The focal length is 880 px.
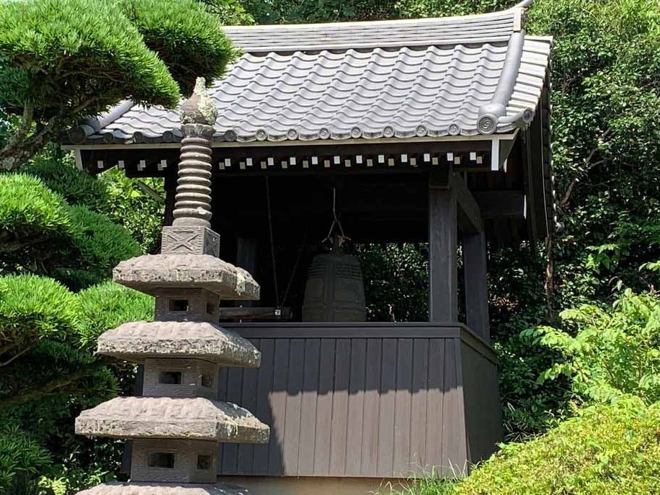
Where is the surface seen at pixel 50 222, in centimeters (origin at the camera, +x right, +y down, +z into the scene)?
(-172, -16, 546)

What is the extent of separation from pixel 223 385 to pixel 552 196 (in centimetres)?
451

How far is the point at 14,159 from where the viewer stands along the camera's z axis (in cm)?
624

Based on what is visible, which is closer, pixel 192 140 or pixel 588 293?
pixel 192 140

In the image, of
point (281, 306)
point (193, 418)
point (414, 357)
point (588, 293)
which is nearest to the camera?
point (193, 418)

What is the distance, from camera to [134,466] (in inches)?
179

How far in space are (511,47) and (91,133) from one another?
13.5ft

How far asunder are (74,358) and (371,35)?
5265mm

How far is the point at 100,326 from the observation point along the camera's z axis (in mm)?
5339

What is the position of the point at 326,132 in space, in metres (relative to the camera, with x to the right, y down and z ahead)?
(-0.03, -0.87, 6.64)

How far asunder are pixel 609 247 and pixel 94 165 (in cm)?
746

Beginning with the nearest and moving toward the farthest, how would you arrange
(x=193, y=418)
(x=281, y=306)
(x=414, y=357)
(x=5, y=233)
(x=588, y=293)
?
(x=193, y=418) → (x=5, y=233) → (x=414, y=357) → (x=281, y=306) → (x=588, y=293)

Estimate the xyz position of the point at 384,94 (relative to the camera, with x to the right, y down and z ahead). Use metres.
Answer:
(0.48, -1.36, 7.81)

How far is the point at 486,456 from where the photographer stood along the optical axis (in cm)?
807

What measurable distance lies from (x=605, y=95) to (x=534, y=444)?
27.3 feet

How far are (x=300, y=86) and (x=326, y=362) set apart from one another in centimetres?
275

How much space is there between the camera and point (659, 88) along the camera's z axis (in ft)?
40.8

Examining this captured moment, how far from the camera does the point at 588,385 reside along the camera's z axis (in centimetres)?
745

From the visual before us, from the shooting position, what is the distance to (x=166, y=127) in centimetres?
728

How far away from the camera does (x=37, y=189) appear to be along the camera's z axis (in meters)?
5.43

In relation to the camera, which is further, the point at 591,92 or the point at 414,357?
the point at 591,92

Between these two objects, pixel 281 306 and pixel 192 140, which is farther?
pixel 281 306

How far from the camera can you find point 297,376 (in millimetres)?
7139
